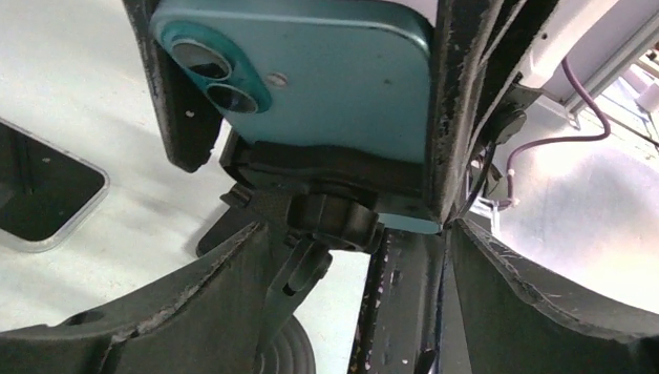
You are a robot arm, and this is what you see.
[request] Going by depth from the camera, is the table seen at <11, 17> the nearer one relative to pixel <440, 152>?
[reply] no
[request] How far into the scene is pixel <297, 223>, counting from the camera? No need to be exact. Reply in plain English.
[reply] Looks like 15 cm.
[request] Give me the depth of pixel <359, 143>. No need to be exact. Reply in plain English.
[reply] Looks like 13 cm.
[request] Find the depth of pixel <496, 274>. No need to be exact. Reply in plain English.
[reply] Maybe 9 cm.
